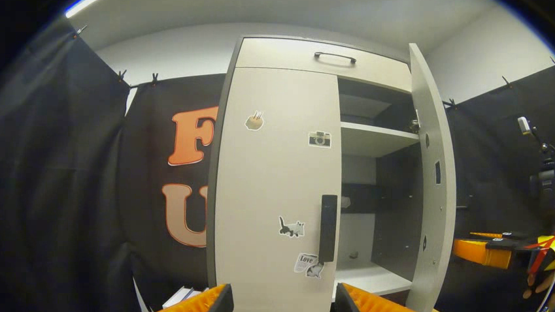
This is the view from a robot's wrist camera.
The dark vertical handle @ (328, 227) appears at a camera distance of 36.7 cm.
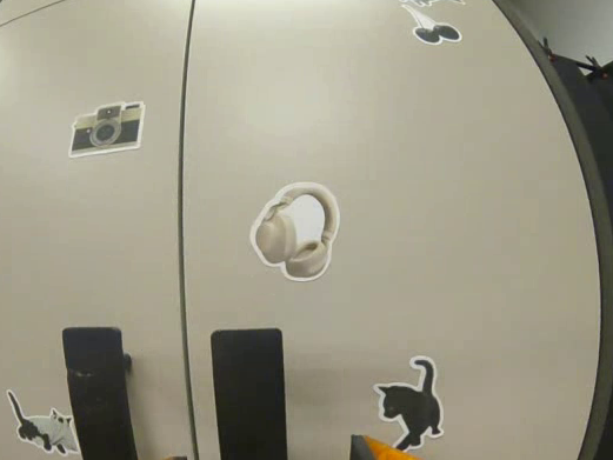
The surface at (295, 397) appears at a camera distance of 18.1 cm.
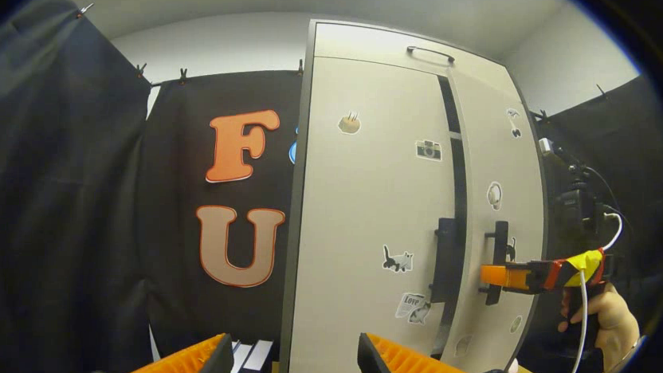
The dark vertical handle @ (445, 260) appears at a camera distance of 35.5 cm.
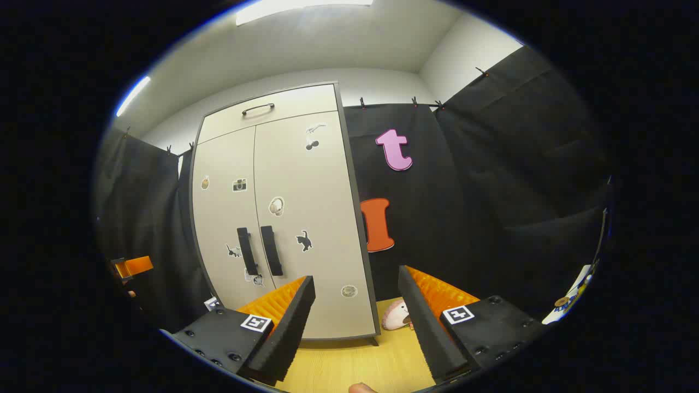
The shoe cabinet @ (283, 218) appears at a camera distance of 43.6 cm.
